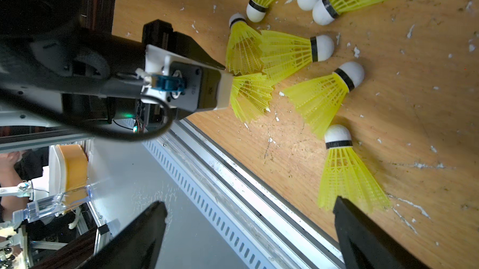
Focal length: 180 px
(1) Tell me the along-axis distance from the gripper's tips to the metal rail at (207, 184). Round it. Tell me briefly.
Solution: Still 7 inches.
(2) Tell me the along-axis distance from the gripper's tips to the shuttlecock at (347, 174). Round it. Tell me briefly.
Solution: Still 3 inches.
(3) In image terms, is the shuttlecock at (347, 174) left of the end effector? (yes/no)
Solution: No.
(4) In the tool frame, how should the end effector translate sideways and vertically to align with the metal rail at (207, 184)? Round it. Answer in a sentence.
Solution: The alignment correction needed for the metal rail at (207, 184) in the end effector's frame is 3 inches to the left and 7 inches down.
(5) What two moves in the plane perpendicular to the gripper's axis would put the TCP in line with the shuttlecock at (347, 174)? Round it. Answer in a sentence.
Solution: It's 4 inches to the right and 2 inches down in the gripper's frame.
